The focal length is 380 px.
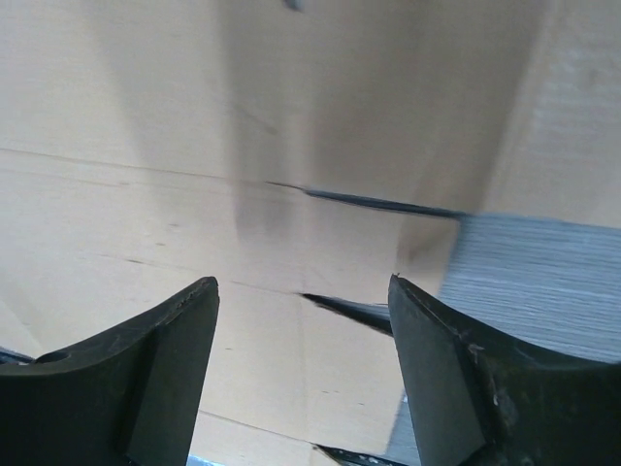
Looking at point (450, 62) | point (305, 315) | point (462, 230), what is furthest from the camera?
point (305, 315)

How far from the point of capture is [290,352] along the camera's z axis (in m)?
0.221

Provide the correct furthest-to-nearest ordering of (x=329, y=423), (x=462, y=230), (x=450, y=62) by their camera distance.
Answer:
(x=329, y=423) > (x=462, y=230) > (x=450, y=62)

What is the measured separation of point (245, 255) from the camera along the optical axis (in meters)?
0.178

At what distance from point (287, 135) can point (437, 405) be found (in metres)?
0.095

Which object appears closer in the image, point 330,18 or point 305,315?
point 330,18

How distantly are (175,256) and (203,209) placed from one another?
4.1 cm

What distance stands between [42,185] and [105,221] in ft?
0.115

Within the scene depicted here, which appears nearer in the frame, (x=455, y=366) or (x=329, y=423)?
(x=455, y=366)

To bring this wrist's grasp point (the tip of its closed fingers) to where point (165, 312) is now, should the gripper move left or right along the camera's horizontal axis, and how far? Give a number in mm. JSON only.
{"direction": "left", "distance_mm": 37}

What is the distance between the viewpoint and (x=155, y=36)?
0.123 m

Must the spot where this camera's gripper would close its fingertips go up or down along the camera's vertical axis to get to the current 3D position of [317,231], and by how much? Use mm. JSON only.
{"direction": "up", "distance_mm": 20}

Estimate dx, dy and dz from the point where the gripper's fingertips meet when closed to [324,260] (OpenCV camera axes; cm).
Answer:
(1.1, -0.8, 1.7)

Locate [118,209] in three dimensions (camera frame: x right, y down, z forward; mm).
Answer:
(-90, -14, 183)

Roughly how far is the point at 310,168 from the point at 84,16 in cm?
9.0

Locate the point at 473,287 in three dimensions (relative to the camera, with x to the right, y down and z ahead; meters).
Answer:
(0.067, 0.020, 0.152)

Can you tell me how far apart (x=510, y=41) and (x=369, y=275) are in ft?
0.321

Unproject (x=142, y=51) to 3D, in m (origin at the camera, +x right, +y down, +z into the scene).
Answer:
(-0.055, -0.063, 0.128)

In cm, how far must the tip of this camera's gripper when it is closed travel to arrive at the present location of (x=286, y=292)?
4.0

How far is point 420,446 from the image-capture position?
0.110 meters

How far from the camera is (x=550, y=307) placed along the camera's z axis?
147 mm

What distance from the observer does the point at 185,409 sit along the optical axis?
0.112 metres

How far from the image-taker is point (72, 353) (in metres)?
0.076

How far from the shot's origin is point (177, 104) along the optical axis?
137 mm

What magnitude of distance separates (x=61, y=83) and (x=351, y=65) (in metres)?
0.113

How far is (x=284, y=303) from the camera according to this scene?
7.58 inches

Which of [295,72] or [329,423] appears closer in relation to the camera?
[295,72]
